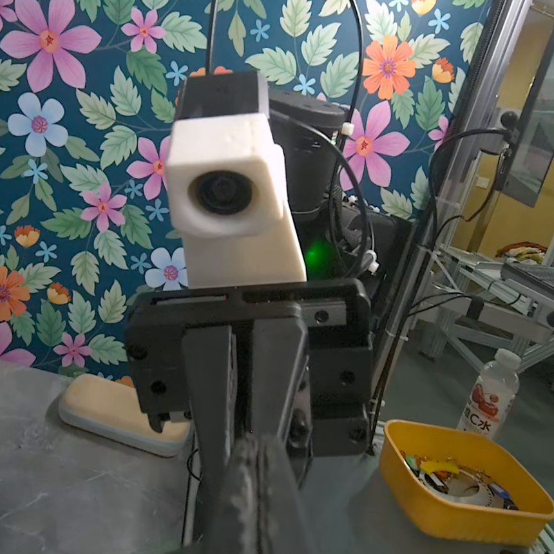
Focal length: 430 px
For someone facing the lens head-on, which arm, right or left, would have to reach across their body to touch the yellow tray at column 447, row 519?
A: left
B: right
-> B
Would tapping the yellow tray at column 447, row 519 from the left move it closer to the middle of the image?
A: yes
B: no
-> B
